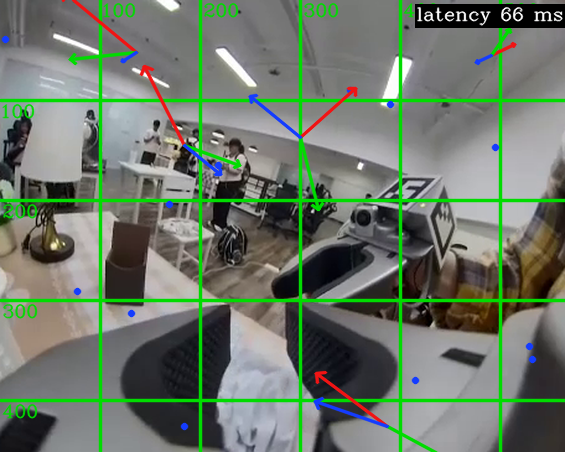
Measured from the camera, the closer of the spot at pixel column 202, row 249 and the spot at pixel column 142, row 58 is the spot at pixel column 202, row 249.
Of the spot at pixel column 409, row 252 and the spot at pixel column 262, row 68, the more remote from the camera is the spot at pixel column 262, row 68.
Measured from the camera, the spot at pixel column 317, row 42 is 7.2 ft away.
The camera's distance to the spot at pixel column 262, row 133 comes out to 14.6 ft.
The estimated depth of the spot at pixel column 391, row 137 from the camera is 12.1 ft.
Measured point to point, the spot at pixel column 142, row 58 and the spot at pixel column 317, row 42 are 16.4 ft apart.
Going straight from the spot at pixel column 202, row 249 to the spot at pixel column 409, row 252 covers 7.6 ft.
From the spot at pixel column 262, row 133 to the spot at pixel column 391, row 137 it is 10.2 ft.
